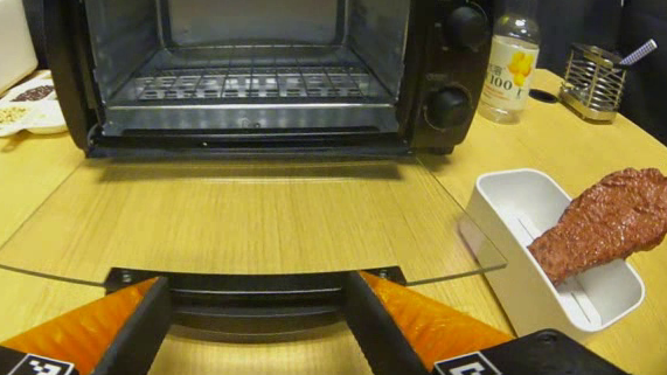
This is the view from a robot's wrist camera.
**Question:** Please report the distance between the lens and the point at (67, 359). Answer in a sentence.
**Answer:** That's 7 centimeters.

**Question:** Please report the distance between the lens and the point at (419, 47). Answer in a sentence.
**Answer:** That's 24 centimeters.

**Question:** Please report the distance between the lens and the point at (425, 214). Answer in a sentence.
**Answer:** That's 26 centimeters.

